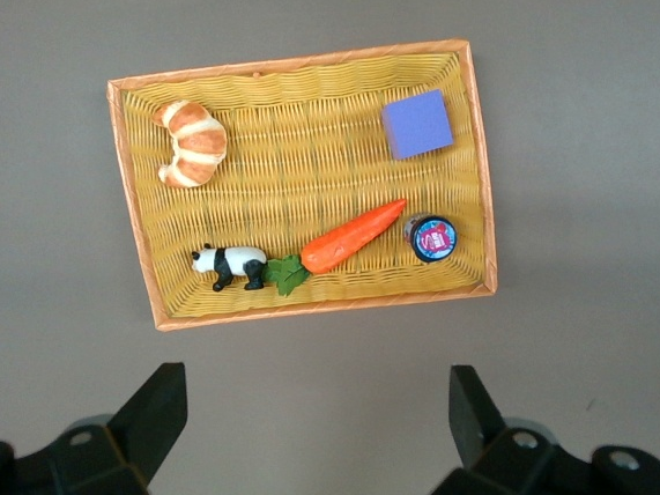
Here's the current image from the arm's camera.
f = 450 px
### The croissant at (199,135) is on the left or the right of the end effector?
Aligning the TCP with the croissant at (199,135) requires a shift to the left.

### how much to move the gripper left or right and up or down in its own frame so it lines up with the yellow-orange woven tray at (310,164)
The sideways and vertical offset from the gripper's axis to the yellow-orange woven tray at (310,164) is 3.4 cm to the left and 9.8 cm up.

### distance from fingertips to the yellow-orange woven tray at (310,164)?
Measured from the fingertips, the yellow-orange woven tray at (310,164) is 40.6 cm away.

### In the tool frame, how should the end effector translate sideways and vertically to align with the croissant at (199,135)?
In the end effector's frame, pointing the fingers straight at the croissant at (199,135) calls for a shift of 15.3 cm to the left and 12.8 cm up.

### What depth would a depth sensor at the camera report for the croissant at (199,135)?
The estimated depth of the croissant at (199,135) from the camera is 49.6 cm.

